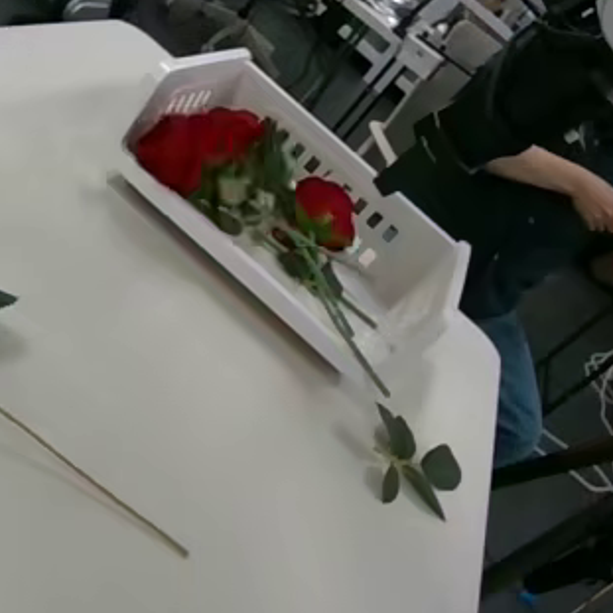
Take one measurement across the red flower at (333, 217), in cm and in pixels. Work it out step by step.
Real span ≈ 9.2 cm
Opposite edges: (305, 177), (351, 242)
Span in pixels = √((351 - 305)² + (242 - 177)²) = 80 px
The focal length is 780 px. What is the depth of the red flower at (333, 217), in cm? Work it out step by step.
Depth = focal length × real span / span in pixels = 780 × 9.2 / 80 = 89.7 cm
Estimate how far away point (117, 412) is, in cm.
54.7
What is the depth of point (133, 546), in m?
0.473
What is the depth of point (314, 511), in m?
0.601
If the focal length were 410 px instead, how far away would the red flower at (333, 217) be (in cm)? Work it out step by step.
Depth = focal length × real span / span in pixels = 410 × 9.2 / 80 = 47.1 cm
